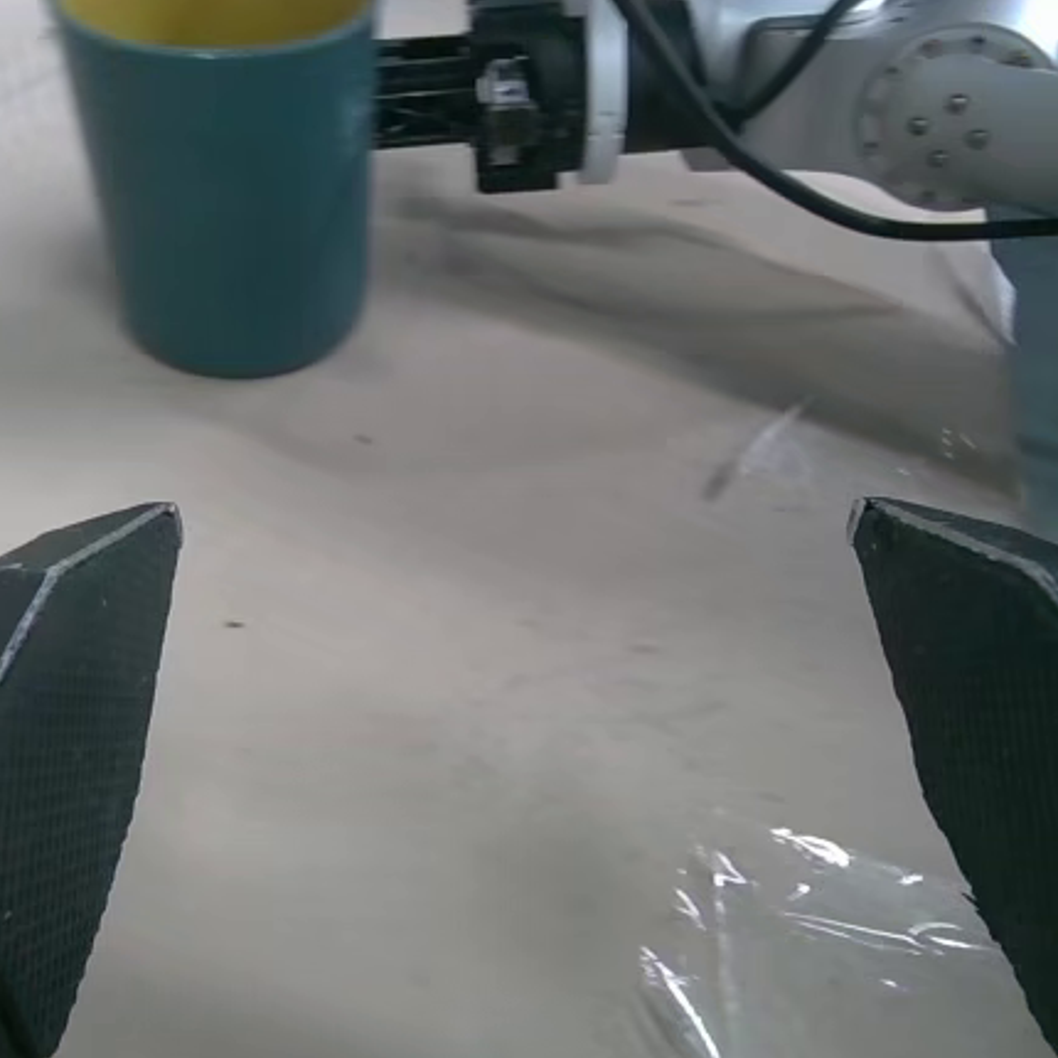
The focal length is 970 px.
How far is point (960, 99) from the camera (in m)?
0.255
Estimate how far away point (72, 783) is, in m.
0.073
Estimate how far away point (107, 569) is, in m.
0.083
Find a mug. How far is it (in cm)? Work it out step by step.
Location: (225, 156)
Edges: (89, 156), (370, 156)
Size in the image = 370 - 89 = 281 px
Actual size ≈ 7.0 cm
Distance = focal length × actual size / size in the image = 970 × 7.0 / 281 = 24.2 cm
